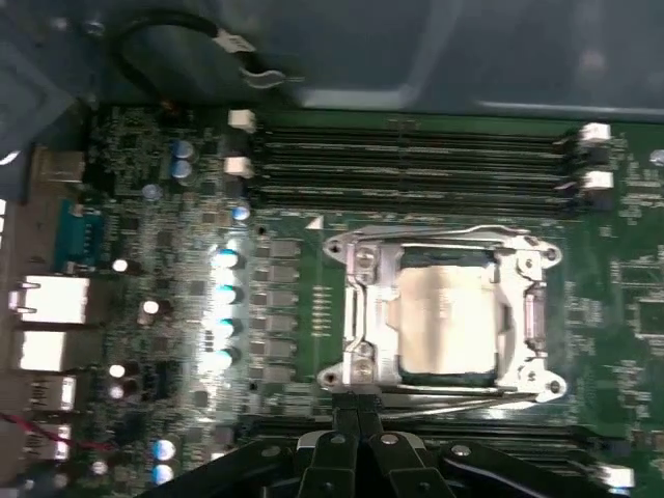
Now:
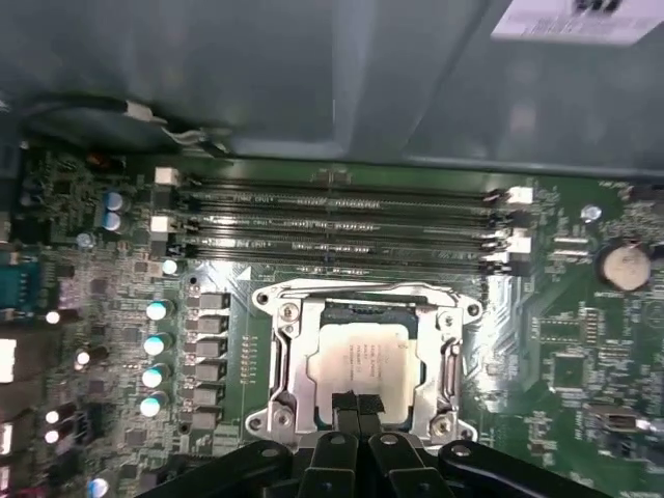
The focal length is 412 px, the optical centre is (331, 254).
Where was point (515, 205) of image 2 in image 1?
[590, 144]
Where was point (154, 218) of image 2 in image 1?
[229, 159]
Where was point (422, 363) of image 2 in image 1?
[505, 308]
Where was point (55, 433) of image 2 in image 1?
[119, 389]
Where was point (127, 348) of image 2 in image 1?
[192, 302]
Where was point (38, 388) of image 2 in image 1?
[99, 346]
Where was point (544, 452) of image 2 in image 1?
[637, 404]
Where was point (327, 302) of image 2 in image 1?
[403, 247]
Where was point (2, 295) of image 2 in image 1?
[68, 245]
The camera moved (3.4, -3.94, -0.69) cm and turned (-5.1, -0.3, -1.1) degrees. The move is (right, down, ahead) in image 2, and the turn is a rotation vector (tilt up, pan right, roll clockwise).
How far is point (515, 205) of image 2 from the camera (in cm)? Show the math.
Same point in image 1: (590, 144)
Lens distortion: small
With the camera's turn undone = (590, 144) rotated by (5.1, 0.3, 1.1) degrees = (603, 108)
Disparity in y = 108 - 205 = -97 px
Pixels from centre = 108 - 254 = -146 px
Depth = (focal length * move down - pixels from centre * move ahead) / disparity = (412 * (-3.94) - (-146) * (-0.69)) / (-97) = (-1623.28 - 100.74) / (-97) = -1724.02 / (-97) = 17.8 cm
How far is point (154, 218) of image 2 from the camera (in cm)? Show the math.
Same point in image 1: (229, 159)
Lens distortion: small
With the camera's turn undone = (229, 159) rotated by (5.1, 0.3, 1.1) degrees = (231, 118)
Disparity in y = 118 - 218 = -100 px
Pixels from centre = 118 - 254 = -136 px
Depth = (focal length * move down - pixels from centre * move ahead) / disparity = (412 * (-3.94) - (-136) * (-0.69)) / (-100) = (-1623.28 - 93.84) / (-100) = -1717.12 / (-100) = 17.2 cm
